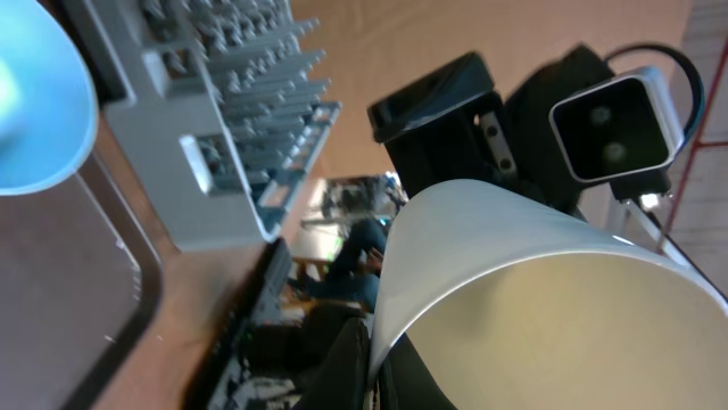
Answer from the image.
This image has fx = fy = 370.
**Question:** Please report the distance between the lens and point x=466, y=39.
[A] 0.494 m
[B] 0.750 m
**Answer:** B

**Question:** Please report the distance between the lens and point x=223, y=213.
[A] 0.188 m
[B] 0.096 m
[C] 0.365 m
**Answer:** C

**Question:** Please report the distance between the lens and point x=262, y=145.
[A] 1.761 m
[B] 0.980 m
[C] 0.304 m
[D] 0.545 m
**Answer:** D

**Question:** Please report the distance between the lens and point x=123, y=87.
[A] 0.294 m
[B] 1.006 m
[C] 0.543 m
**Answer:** A

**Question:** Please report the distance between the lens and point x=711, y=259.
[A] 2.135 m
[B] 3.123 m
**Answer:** B

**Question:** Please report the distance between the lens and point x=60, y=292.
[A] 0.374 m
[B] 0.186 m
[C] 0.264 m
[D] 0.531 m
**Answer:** C

